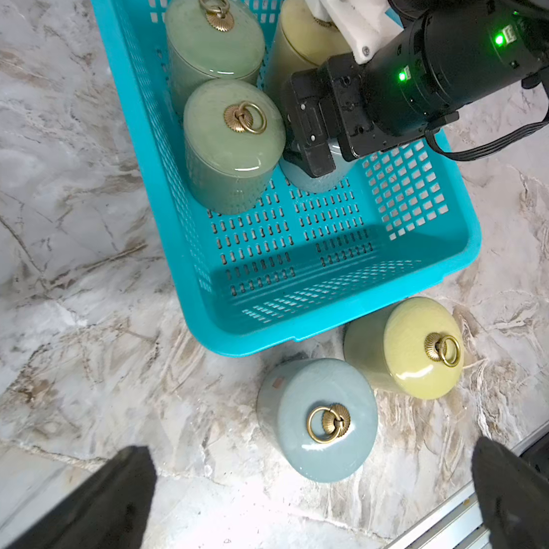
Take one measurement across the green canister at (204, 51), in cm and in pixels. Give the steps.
True size: about 7.6 cm
Edges: (169, 54), (264, 46)
Apparent size = sqrt((264 - 169)^2 + (54 - 46)^2) = 95 px
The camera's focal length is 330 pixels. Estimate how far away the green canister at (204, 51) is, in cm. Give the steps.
Depth = focal length * true size / apparent size = 330 * 7.6 / 95 = 26.4 cm
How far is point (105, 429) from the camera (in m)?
0.267
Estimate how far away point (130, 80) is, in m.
0.226
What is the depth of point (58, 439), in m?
0.255
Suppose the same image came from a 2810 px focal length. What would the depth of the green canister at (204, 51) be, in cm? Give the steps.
Depth = focal length * true size / apparent size = 2810 * 7.6 / 95 = 224.8 cm
